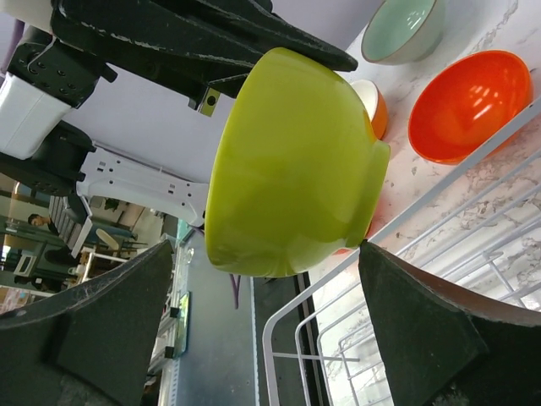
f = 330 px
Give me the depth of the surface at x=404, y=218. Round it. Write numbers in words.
Twenty-six centimetres
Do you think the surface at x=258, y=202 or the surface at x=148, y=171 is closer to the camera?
The surface at x=258, y=202
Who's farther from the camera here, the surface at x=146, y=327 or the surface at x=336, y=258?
The surface at x=336, y=258
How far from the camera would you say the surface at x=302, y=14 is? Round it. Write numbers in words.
Sixty-four centimetres
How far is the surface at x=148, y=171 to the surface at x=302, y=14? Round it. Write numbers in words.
Forty-three centimetres
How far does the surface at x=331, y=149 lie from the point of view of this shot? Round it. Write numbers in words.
Twelve centimetres
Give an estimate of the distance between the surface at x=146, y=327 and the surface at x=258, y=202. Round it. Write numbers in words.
Six centimetres
